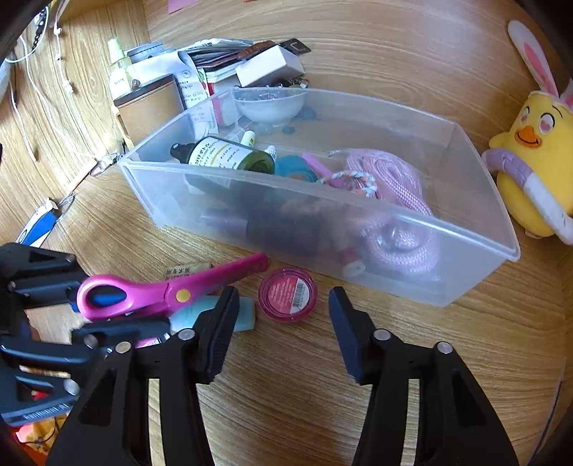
<question>Which of these two is further from the camera: pixel [317, 100], pixel [390, 92]?</question>
<answer>Pixel [390, 92].</answer>
<question>Would pixel [411, 201] be farther from the viewpoint than pixel [415, 388]? Reply YES or NO.</question>
<answer>YES.</answer>
<question>In this picture, how far from the camera is pixel [386, 353] in cm?</question>
<answer>6.4 cm.</answer>
